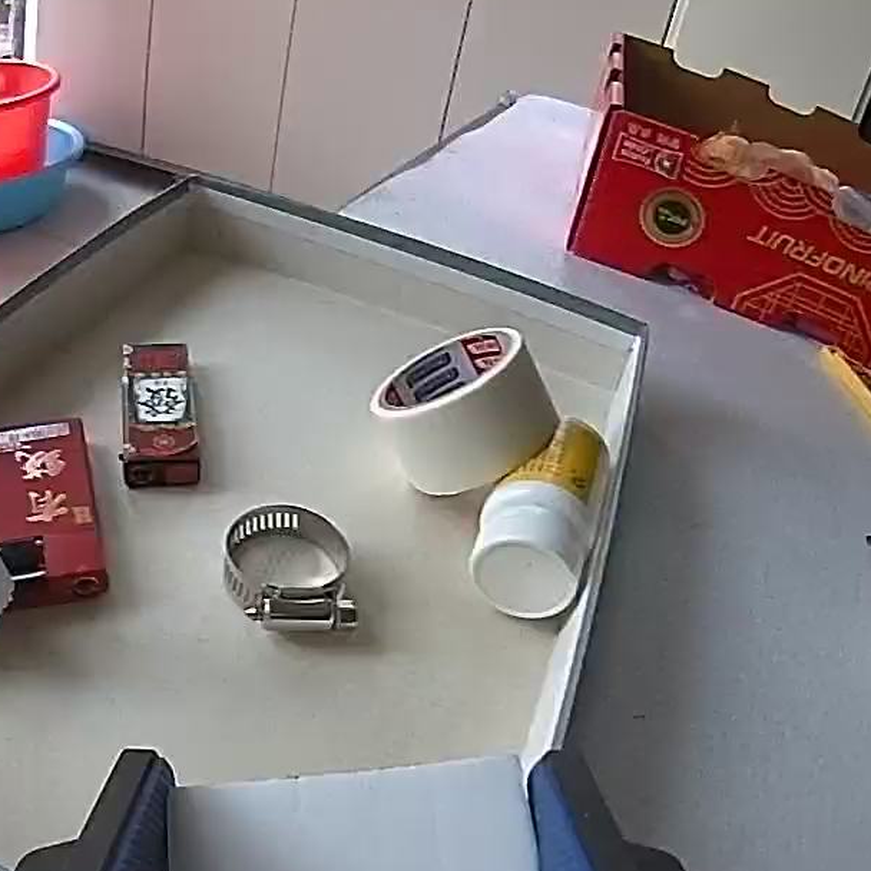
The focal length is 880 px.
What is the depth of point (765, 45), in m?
0.868
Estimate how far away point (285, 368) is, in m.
0.323
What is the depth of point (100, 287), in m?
0.321
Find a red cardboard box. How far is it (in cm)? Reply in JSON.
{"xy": [692, 198], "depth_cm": 40.5}
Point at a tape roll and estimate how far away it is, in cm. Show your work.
Pixel: (460, 411)
Endpoints: (394, 452), (539, 373)
Size in pixels = sqrt((539 - 394)**2 + (452 - 373)**2) = 165 px
Real size ~ 5.0 cm
Depth = focal length * real size / size in pixels = 880 * 5.0 / 165 = 26.7 cm
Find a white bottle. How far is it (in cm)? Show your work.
Pixel: (532, 540)
Endpoints: (486, 502), (594, 531)
Size in pixels = sqrt((594 - 486)**2 + (531 - 502)**2) = 112 px
Real size ~ 3.2 cm
Depth = focal length * real size / size in pixels = 880 * 3.2 / 112 = 25.1 cm
